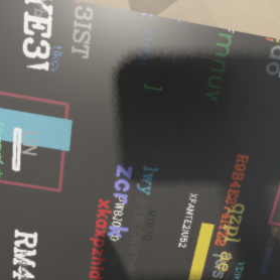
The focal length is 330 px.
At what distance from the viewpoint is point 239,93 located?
11.3 centimetres

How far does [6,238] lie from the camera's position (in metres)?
0.136

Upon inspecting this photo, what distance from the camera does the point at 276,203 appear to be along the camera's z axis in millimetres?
124

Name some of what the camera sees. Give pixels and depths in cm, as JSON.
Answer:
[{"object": "book", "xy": [172, 164], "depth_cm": 12.2}]

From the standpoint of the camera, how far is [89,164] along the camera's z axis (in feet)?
0.409
